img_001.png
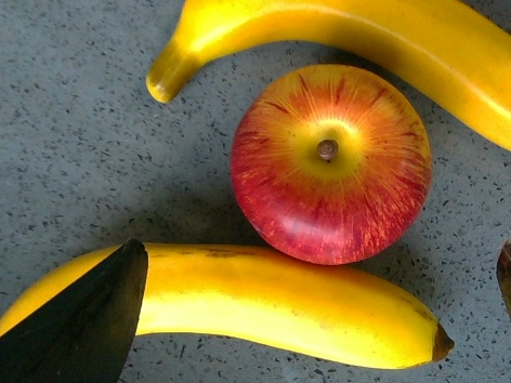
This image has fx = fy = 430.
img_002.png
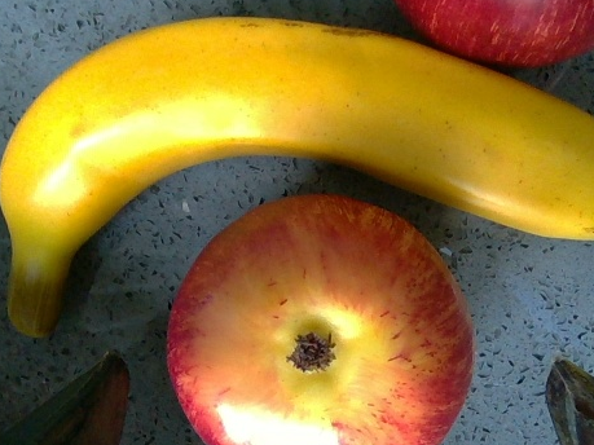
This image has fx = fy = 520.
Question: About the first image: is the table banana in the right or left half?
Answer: right

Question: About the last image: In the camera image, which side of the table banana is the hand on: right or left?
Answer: right

